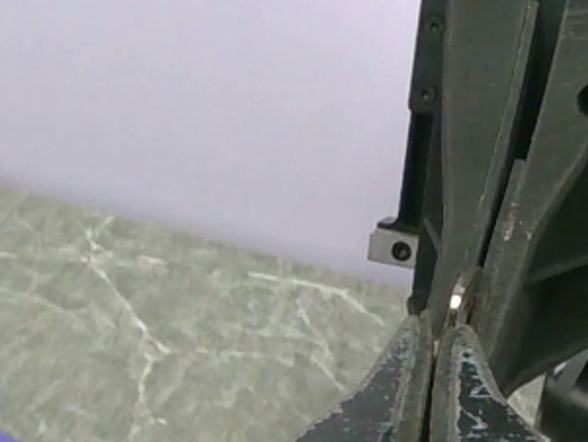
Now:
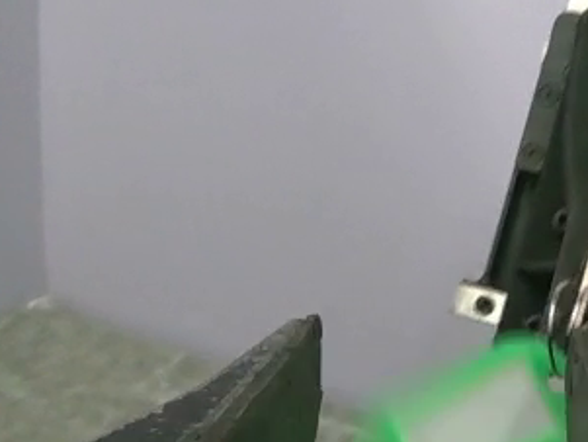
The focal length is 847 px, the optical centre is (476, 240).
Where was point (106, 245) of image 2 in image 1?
[18, 103]
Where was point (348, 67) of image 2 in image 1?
out of view
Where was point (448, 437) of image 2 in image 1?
moved
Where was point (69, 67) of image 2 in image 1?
out of view
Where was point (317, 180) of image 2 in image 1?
[244, 19]
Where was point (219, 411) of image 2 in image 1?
on the gripper
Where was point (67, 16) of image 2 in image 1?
out of view
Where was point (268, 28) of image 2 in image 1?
out of view
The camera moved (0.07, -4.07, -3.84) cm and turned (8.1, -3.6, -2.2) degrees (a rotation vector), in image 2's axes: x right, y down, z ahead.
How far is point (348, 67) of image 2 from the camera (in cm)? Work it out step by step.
Match in image 1: out of view, so can't triangulate
Depth by eye: about 83.1 cm
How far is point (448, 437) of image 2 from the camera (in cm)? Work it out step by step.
Match in image 1: it moved, so can't triangulate
Depth by eye: about 15.6 cm
